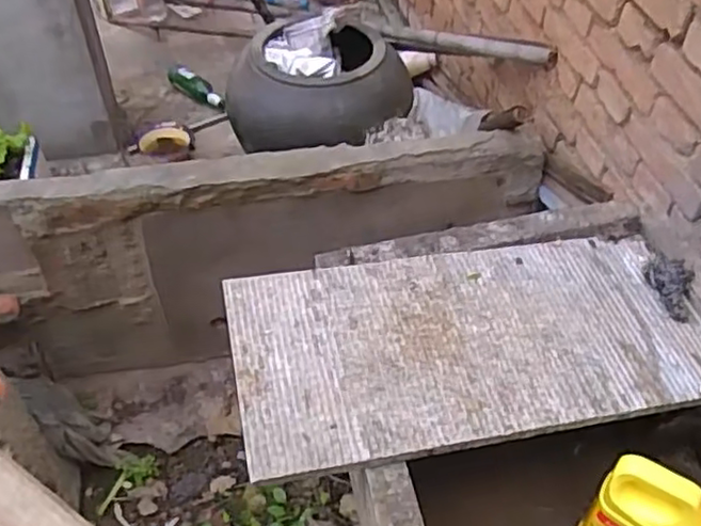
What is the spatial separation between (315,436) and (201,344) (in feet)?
3.25

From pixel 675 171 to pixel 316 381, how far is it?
2.217 ft

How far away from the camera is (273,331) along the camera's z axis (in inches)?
32.44

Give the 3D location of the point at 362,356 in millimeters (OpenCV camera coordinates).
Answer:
(14, 109, 801)

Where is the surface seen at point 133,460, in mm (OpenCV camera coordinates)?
(-468, 429, 1522)

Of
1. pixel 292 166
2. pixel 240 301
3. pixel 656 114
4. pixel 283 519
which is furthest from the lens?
pixel 283 519

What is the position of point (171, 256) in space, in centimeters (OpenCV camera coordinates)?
(-35.3, -1.1, 140.4)

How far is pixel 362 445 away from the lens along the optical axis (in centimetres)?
72.1

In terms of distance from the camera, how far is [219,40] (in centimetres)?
215.4

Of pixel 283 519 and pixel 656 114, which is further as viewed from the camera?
pixel 283 519

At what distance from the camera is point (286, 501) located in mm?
1484

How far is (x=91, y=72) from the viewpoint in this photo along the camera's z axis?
179.5 cm

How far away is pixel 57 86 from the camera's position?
1.80 meters

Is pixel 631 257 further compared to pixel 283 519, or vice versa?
pixel 283 519

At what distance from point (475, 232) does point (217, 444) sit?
3.075 feet

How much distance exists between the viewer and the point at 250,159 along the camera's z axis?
129.9 centimetres

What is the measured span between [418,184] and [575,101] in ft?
1.10

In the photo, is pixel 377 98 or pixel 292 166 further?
pixel 377 98

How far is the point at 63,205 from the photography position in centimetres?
120.1

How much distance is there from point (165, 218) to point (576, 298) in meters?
0.77

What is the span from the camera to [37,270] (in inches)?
50.22

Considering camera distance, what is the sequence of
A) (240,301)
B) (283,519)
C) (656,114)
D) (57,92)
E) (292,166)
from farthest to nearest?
(57,92) > (283,519) > (292,166) > (656,114) > (240,301)

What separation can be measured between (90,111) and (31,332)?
62.5 centimetres
